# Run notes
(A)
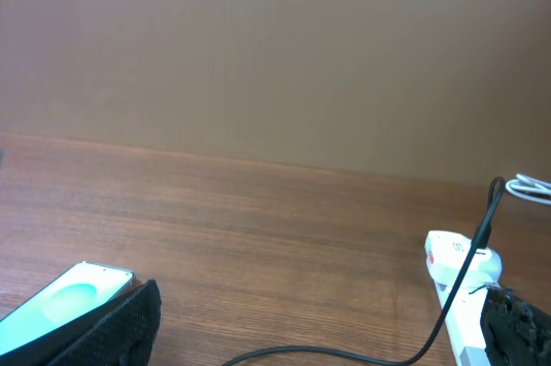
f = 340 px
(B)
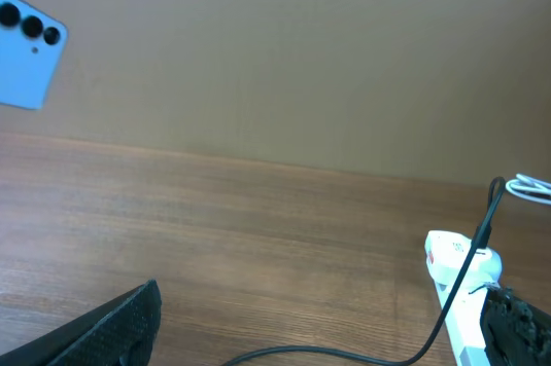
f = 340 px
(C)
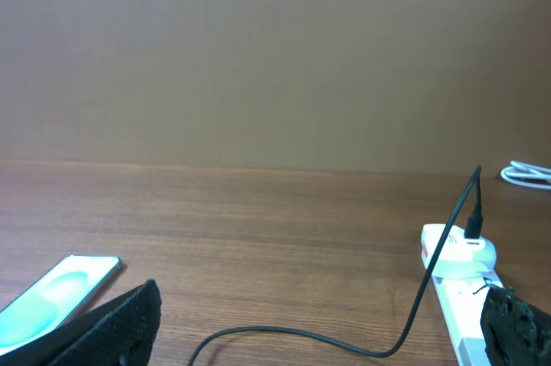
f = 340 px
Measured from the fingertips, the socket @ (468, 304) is 26 cm away.
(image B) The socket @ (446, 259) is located 28 cm from the end effector's fingertips.
